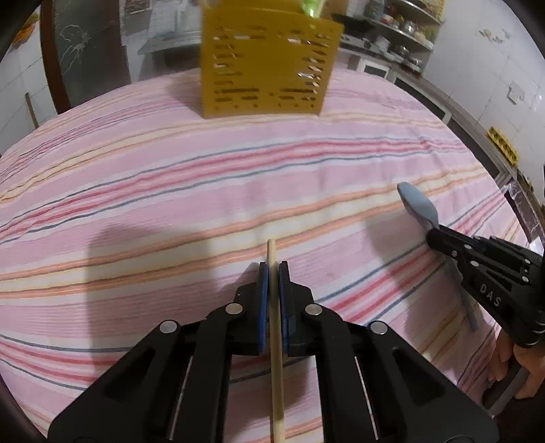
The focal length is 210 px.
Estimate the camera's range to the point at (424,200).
18.1 cm
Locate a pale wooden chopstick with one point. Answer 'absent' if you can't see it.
(272,251)
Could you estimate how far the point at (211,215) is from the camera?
14.2 cm
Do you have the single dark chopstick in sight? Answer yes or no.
no
